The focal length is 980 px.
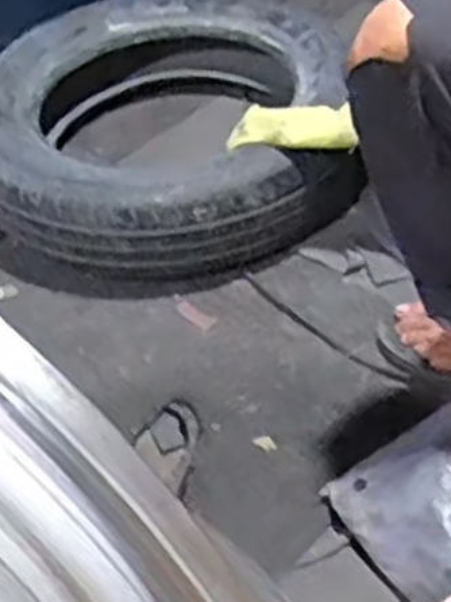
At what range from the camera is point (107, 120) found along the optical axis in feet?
5.163

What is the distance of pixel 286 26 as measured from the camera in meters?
1.313

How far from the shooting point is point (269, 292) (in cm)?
117.4

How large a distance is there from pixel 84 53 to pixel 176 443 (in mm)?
636

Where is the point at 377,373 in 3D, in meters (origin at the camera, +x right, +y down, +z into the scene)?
(0.167, 0.079, 1.064)

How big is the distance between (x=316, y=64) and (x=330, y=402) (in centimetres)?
45.4

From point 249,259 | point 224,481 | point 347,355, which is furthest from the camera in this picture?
point 249,259

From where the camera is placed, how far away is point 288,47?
131.5 cm

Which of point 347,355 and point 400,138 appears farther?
point 347,355

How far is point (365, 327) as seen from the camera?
1.104 metres

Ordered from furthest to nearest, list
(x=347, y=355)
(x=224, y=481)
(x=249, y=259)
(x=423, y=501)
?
(x=249, y=259), (x=347, y=355), (x=224, y=481), (x=423, y=501)

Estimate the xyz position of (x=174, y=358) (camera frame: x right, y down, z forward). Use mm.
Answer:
(-56, 65, 1114)

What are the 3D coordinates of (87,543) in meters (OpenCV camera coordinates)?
(-0.056, 0.099, 0.402)

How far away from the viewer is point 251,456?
100.2cm

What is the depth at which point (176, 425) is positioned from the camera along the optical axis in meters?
1.044

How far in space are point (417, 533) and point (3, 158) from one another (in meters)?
0.661

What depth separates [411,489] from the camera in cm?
89.2

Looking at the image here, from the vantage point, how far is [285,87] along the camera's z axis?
53.05 inches

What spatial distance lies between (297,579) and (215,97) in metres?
0.793

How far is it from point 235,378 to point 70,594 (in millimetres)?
694

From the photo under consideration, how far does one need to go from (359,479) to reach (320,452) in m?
0.095

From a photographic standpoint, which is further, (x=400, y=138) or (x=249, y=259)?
(x=249, y=259)

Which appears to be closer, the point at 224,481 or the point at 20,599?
the point at 20,599
